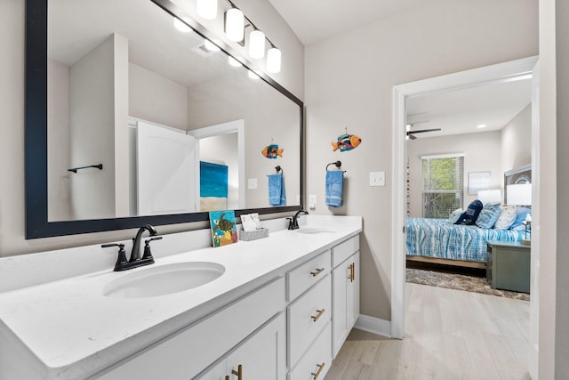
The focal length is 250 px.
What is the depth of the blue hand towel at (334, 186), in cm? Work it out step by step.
Endpoints: (334, 170), (334, 207)
Actual size ≈ 32.6 cm
Size in the image = 207 − 170 = 37 px
Depth = focal length × actual size ÷ size in the image = 250 × 32.6 ÷ 37 = 220.3 cm
